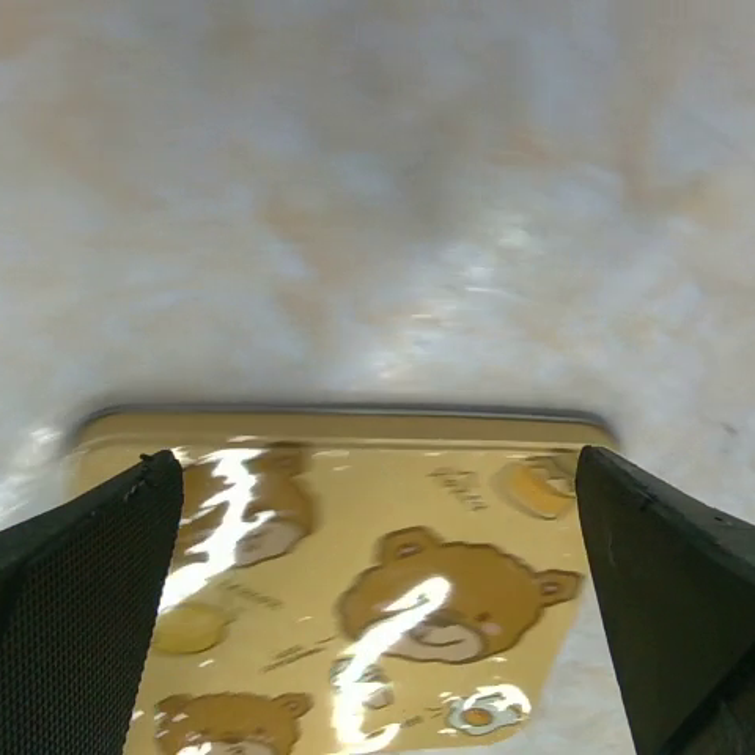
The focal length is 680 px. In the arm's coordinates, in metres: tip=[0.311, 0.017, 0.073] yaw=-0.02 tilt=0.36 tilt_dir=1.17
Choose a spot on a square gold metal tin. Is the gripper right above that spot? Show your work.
Square gold metal tin: at (379, 574)
Where the gripper would land: (351, 336)
Error right in the image ≈ 0.007 m
Error up in the image ≈ -0.091 m
Image right, in the arm's axes = (cos(yaw), sin(yaw)) = (cos(-0.02), sin(-0.02)) = (1.000, -0.020)
Image up, in the arm's axes = (-sin(yaw), cos(yaw)) = (0.020, 1.000)
Move = error right × image right + error up × image up = 0.007 × (1.000, -0.020) + (-0.091) × (0.020, 1.000) = (0.005, -0.091) m
Goal = tip + move = (0.311, 0.017) + (0.005, -0.091) = (0.316, -0.074) m
Distance to move = √(0.005² + (-0.091)²) = 0.091 m
Lined up (within 0.02 m)? 0.091 ≥ 0.02, so no
